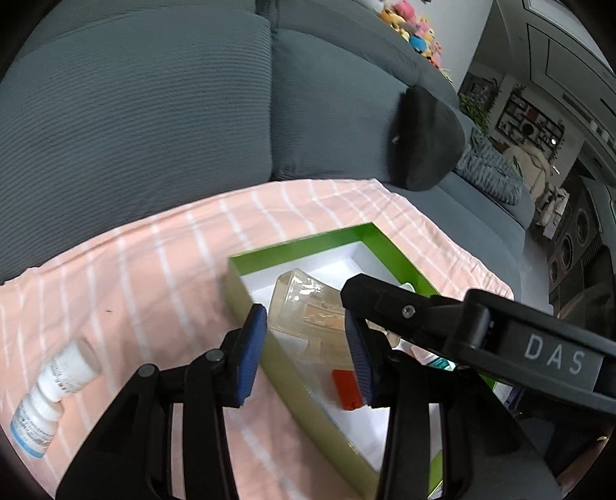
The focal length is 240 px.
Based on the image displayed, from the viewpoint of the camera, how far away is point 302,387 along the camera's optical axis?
132mm

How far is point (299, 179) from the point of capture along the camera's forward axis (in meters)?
0.388

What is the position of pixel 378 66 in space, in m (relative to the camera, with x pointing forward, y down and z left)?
(0.508, -0.543, -0.204)

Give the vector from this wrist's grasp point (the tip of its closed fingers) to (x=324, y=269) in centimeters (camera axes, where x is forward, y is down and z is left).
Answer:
(16.1, -1.4, -2.0)

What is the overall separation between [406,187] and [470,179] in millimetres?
662

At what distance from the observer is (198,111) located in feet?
0.733

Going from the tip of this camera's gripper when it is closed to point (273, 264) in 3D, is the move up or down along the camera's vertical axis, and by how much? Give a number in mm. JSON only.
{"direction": "up", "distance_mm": 24}

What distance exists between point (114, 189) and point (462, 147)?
2.796 ft

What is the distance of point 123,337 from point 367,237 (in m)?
0.302

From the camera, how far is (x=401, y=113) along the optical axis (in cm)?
46.4

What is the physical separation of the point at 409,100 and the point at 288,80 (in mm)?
299

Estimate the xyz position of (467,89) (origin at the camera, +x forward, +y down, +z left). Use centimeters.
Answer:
(224.7, -240.2, -234.0)

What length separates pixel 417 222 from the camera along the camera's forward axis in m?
0.422

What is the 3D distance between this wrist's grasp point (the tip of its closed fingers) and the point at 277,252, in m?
0.097

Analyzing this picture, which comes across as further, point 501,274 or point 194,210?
point 501,274

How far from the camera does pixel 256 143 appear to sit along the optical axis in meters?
0.319

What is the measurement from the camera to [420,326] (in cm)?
6.2

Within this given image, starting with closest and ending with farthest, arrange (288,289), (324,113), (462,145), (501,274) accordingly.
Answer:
(288,289), (324,113), (501,274), (462,145)

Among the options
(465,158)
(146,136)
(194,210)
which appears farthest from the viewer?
(465,158)

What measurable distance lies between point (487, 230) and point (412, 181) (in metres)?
0.339

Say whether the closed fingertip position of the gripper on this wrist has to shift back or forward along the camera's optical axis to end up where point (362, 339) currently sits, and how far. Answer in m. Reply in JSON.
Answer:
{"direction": "back", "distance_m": 0.048}

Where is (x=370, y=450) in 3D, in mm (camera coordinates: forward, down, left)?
(153, 181, -57)

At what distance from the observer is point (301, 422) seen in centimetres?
15.6

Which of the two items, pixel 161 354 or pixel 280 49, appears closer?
pixel 161 354

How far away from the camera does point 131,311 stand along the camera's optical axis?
0.184m

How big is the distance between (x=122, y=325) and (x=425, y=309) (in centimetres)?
25.0
